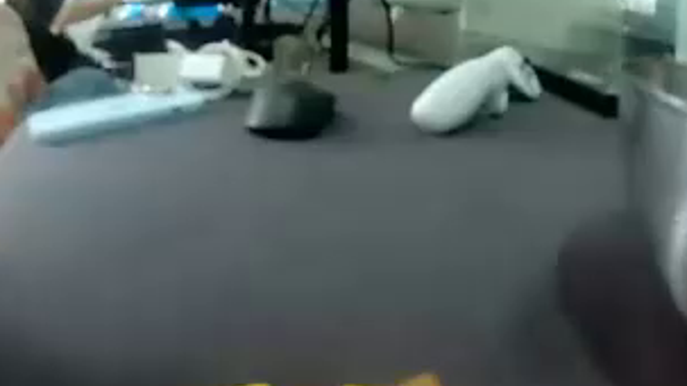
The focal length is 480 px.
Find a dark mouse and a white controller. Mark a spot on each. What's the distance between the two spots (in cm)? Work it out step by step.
Dark mouse: at (289, 110), depth ≈ 36.0 cm
White controller: at (470, 91), depth ≈ 37.7 cm
Gap in the image plane ≈ 15.1 cm
Depth gap = 37.7 - 36.0 = 1.7 cm
Total distance = √(gap in the image plane² + depth gap²) = √(15.1² + 1.7²) = 15.2 cm
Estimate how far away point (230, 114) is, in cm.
42.5
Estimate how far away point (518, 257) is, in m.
0.20
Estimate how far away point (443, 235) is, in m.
0.22
